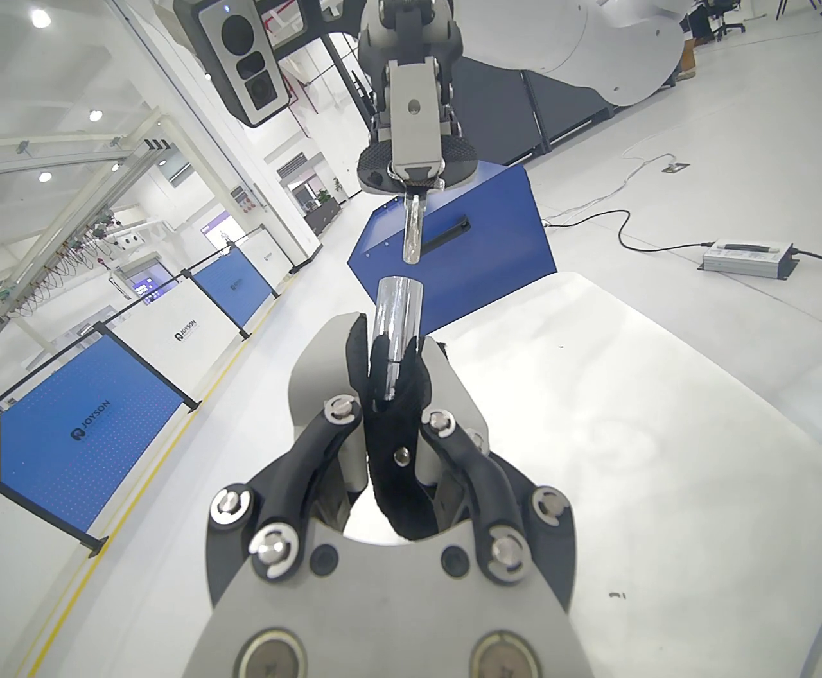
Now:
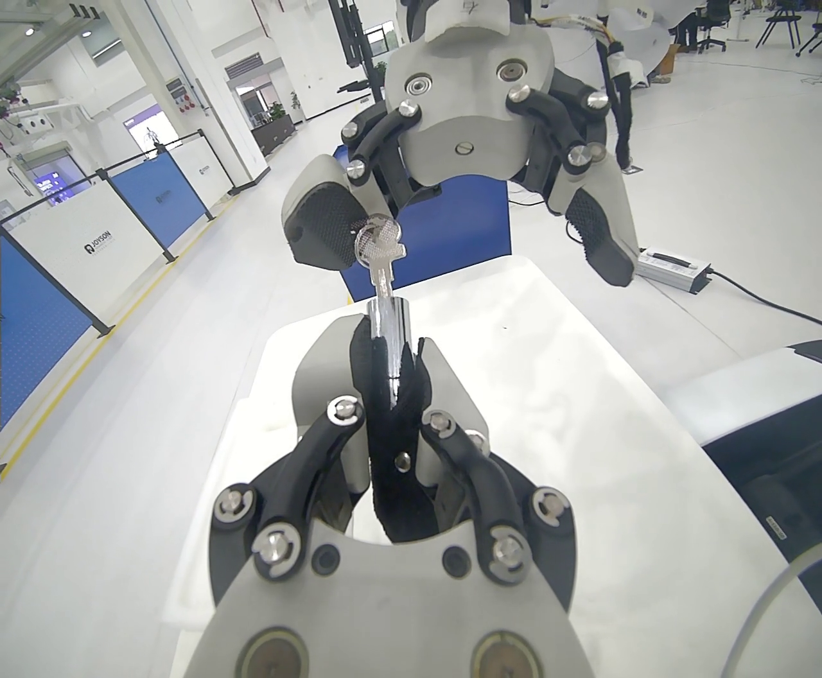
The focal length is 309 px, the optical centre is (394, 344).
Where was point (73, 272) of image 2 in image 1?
[166, 358]
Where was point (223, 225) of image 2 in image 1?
[287, 300]
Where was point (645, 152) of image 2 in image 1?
[687, 147]
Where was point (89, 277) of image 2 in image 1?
[180, 360]
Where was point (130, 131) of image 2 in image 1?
[207, 235]
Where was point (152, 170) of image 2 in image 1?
[226, 264]
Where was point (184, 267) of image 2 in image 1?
[257, 341]
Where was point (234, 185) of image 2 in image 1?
[293, 264]
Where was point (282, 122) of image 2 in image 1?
[328, 204]
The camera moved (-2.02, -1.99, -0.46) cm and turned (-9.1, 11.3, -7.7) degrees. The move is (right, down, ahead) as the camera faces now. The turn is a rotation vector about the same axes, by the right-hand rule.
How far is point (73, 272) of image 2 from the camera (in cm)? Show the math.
In image 1: (166, 358)
Lens distortion: too large to triangulate
Depth ≈ 260.7 cm
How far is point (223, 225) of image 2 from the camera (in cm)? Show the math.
In image 1: (287, 300)
Lens distortion: small
With the camera's turn undone = (287, 300) rotated by (9.1, -11.3, 7.7) degrees = (218, 221)
Shift in x = 218 − 223 = -5 px, too small to triangulate
Depth ≈ 429.4 cm
